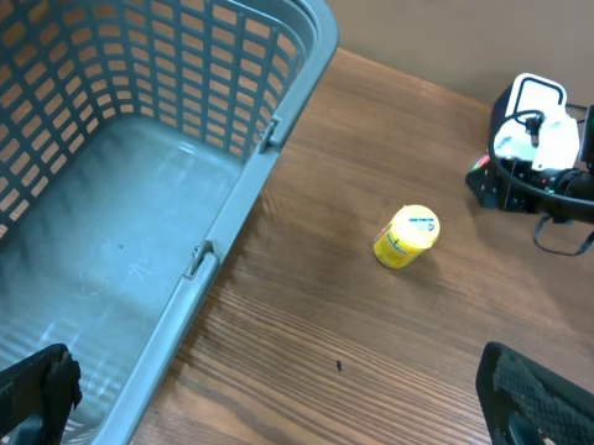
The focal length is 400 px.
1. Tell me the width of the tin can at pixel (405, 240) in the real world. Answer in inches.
roughly 2.0 in
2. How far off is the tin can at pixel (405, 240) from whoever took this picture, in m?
Estimated at 0.483 m.
